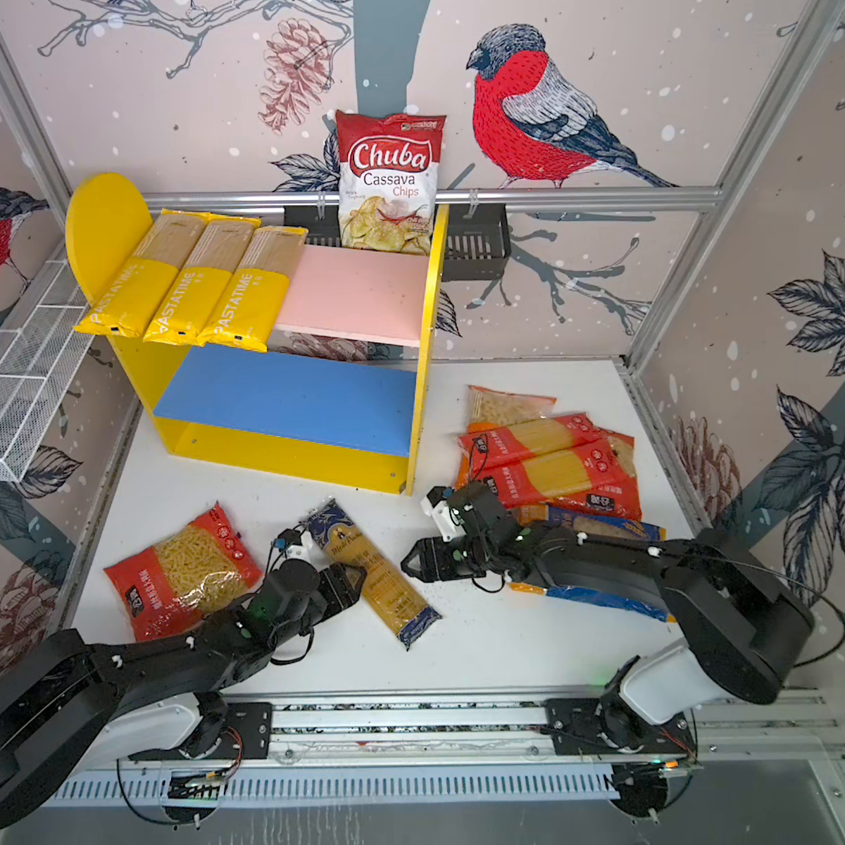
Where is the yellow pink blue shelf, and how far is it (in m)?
(339, 392), 0.990 m
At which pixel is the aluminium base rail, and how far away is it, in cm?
(298, 755), 73.3 cm
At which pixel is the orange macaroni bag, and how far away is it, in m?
(487, 410), 1.081 m
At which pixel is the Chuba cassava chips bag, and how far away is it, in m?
(389, 163), 0.857 m
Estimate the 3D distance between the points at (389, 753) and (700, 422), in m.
0.85
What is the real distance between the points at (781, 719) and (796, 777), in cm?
7.2
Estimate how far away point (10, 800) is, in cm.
40.1
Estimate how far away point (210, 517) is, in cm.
92.7
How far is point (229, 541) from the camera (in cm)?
91.0
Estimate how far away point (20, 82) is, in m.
0.80
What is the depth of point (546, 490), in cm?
95.0
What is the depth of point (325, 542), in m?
0.91
